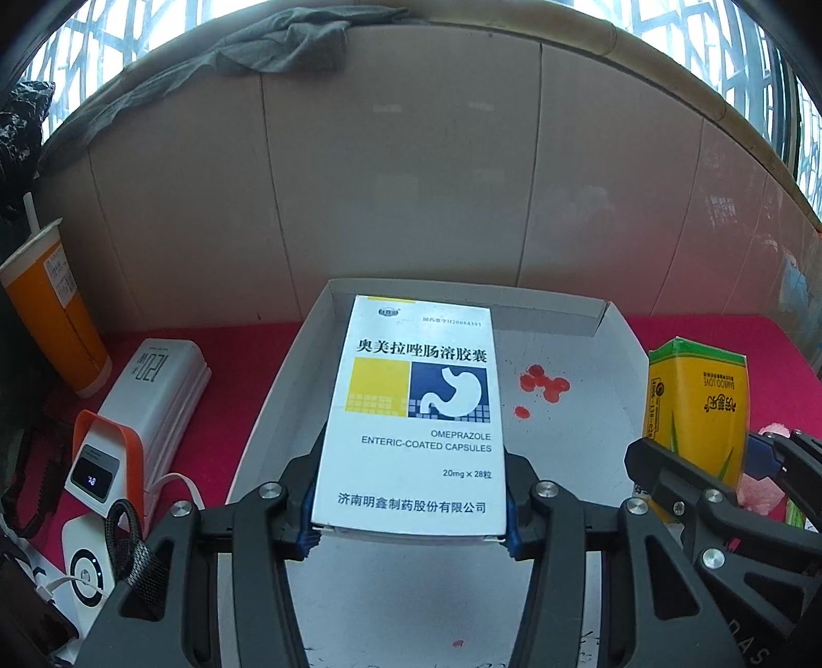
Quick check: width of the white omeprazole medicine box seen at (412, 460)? 4.8 cm
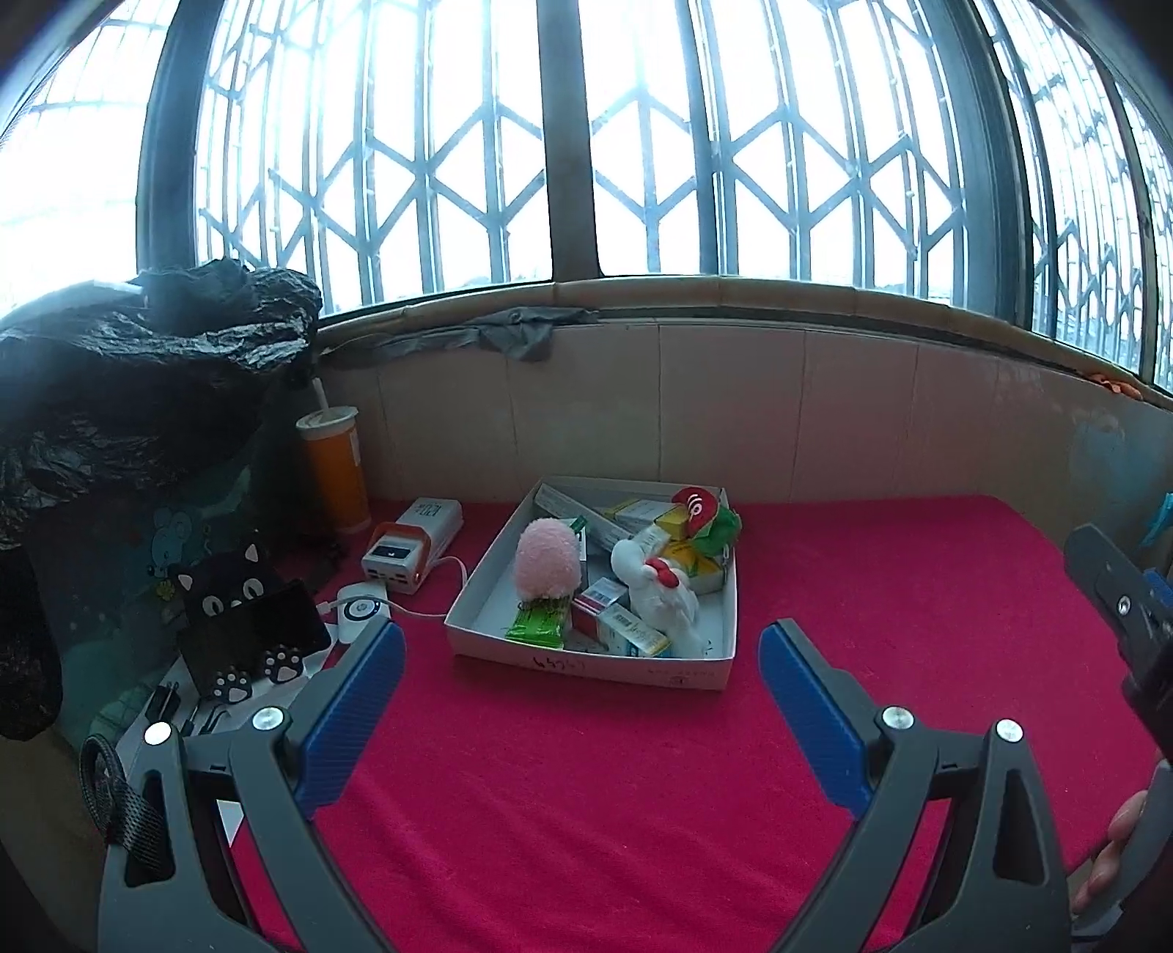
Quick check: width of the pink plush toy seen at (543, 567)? 5.7 cm
